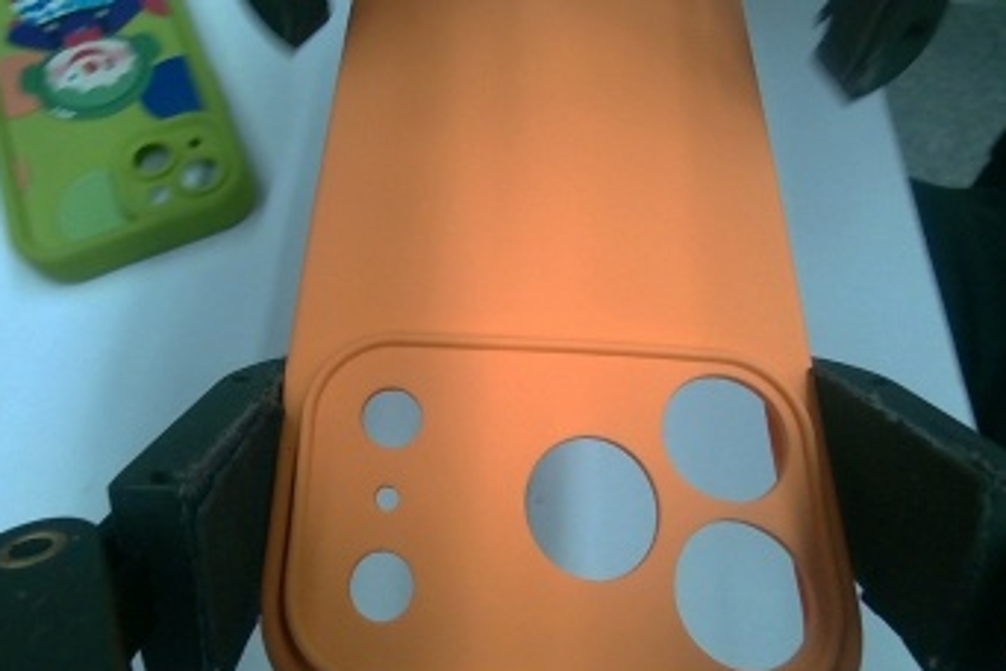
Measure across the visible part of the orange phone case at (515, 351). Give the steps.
Actual size ≈ 6.8 cm
Opposite edges: (292, 351), (807, 351)
Apparent size = 807 - 292 = 515 px
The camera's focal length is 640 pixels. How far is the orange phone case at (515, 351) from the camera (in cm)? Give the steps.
Depth = focal length · actual size / apparent size = 640 · 6.8 / 515 = 8.5 cm
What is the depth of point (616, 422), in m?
0.082
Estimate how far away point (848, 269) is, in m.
0.212
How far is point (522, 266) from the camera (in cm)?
8.8
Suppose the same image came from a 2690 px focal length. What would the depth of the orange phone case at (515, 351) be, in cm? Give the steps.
Depth = focal length · actual size / apparent size = 2690 · 6.8 / 515 = 35.5 cm
